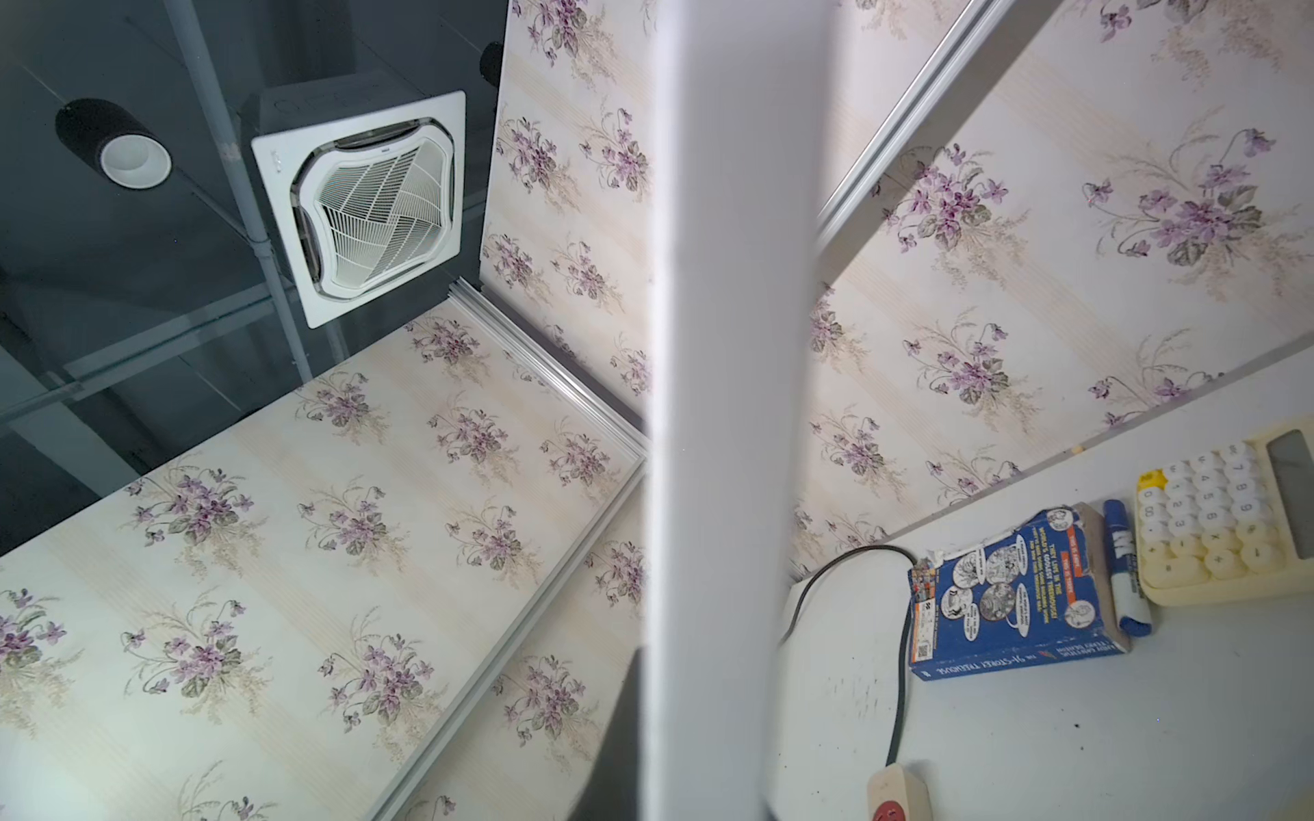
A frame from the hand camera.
Question: How long is the blue box please?
Answer: 7.6 in

Question: How far does the beige power strip lie from the point of view of this shot?
Answer: 16.3 in

Question: camera to the blue box distance pls
Answer: 17.3 in

